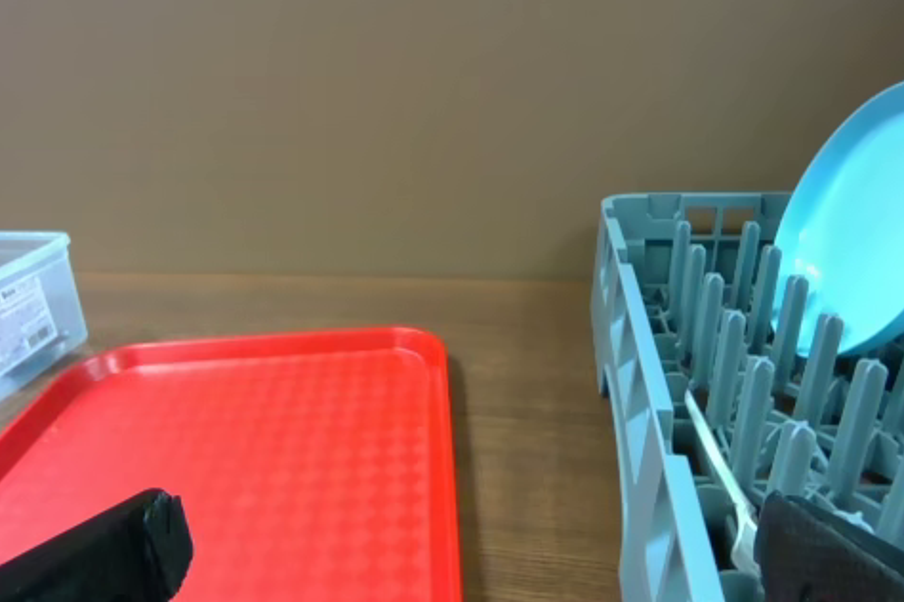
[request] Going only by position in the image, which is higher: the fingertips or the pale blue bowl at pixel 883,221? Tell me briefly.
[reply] The pale blue bowl at pixel 883,221 is higher in the image.
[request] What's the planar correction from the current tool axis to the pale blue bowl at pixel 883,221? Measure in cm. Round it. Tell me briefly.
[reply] Move the gripper 27 centimetres right and 5 centimetres down.
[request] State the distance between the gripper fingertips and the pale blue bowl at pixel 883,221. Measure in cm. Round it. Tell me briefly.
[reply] Approximately 42 centimetres.
